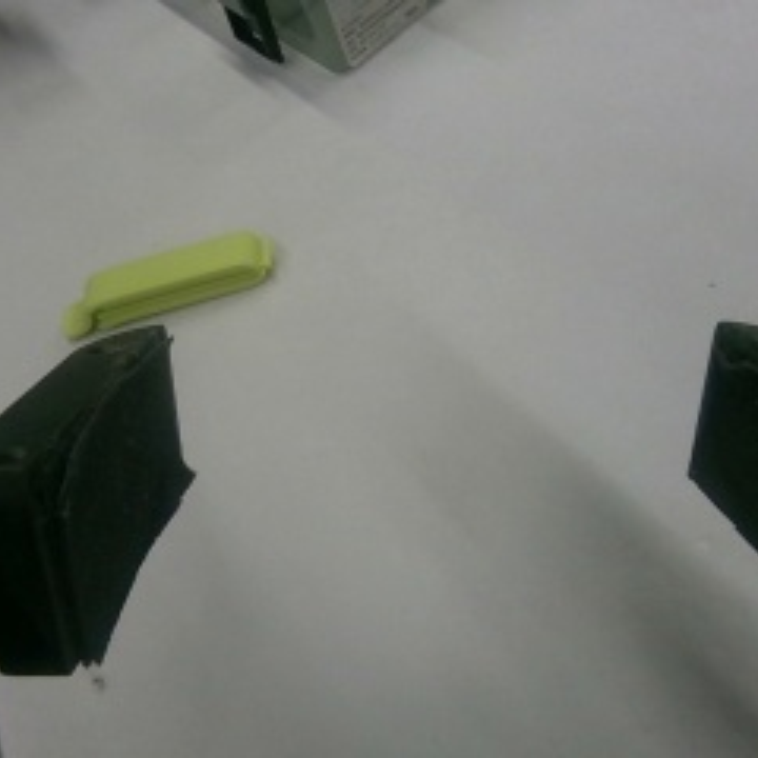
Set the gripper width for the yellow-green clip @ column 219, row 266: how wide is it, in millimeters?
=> Around 15 mm across.
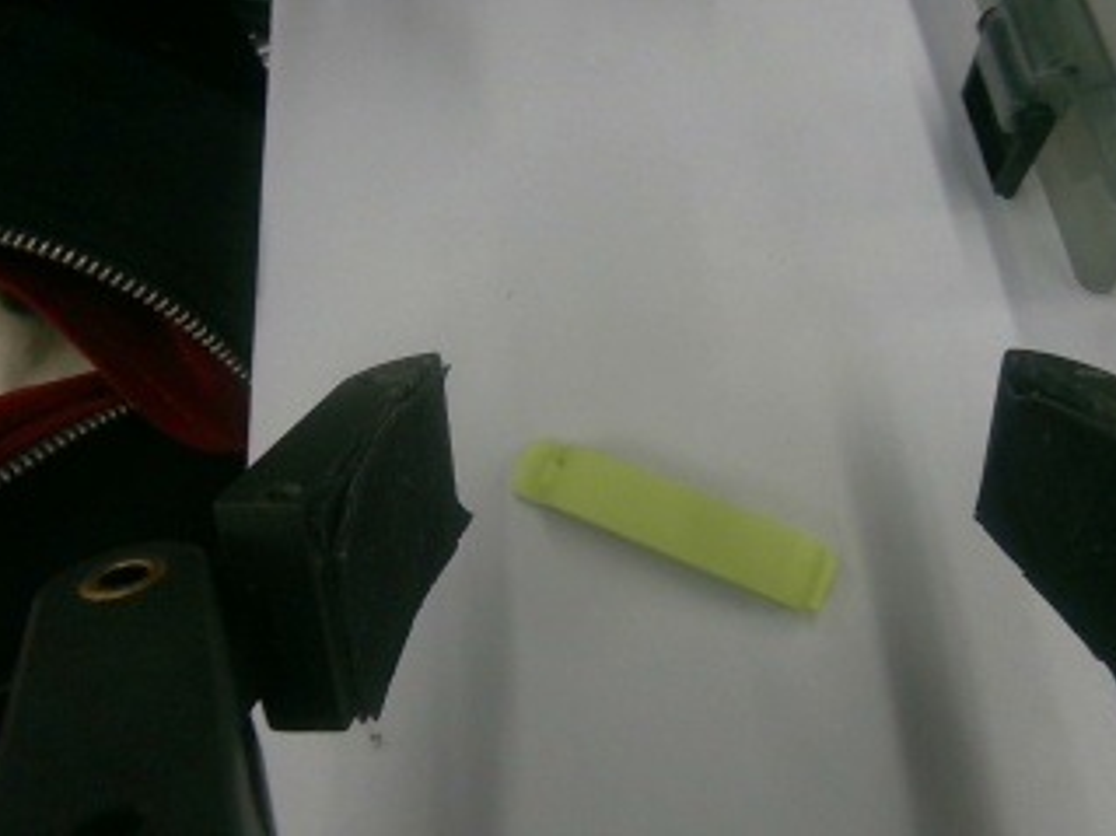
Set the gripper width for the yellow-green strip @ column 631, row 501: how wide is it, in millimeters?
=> Around 12 mm across.
